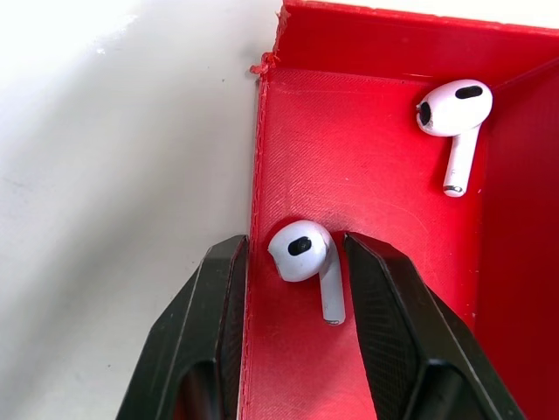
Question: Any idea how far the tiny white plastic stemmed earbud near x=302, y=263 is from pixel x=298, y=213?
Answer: Somewhere around 1.6 cm.

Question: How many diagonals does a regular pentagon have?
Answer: A regular pentagon has five diagonals.

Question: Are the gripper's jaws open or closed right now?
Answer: Open

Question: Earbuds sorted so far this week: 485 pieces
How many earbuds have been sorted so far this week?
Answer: 485 pieces

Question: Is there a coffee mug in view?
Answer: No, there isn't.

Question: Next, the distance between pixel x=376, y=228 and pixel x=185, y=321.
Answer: My estimate is 6.4 cm.

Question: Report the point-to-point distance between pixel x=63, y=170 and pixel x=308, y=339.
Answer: ~8.5 cm

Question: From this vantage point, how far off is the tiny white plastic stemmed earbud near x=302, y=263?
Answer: It's roughly 9.1 cm from the lens.

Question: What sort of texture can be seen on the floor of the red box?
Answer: Fine, thin lines

